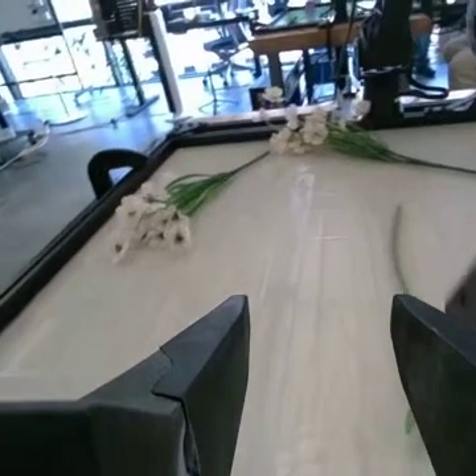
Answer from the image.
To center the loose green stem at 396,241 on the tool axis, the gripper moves 10 cm to the right and 9 cm down.
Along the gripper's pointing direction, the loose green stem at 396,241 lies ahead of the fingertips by 31 cm.
